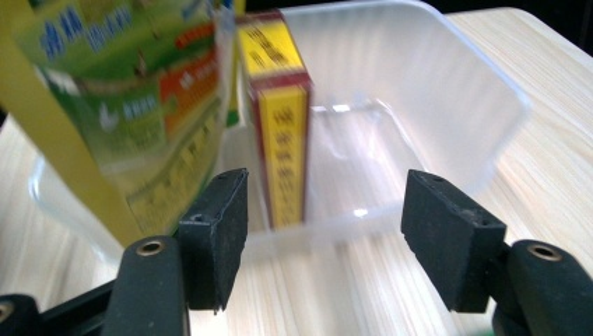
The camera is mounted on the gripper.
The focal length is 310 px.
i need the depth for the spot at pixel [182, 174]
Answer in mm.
156
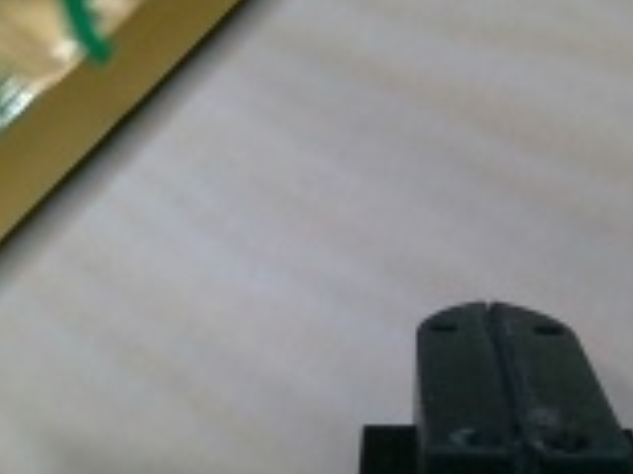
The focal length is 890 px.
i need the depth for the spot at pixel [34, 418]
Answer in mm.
127
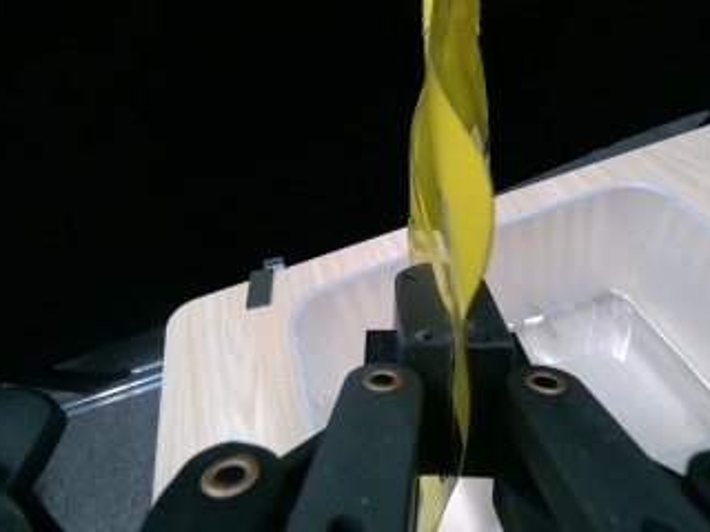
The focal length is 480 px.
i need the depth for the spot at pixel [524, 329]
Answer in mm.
337
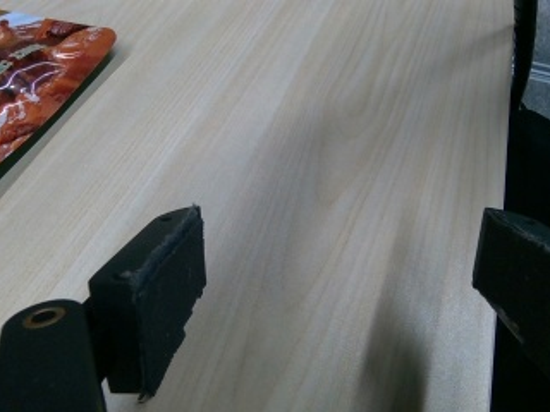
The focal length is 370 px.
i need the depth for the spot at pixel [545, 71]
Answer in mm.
1061
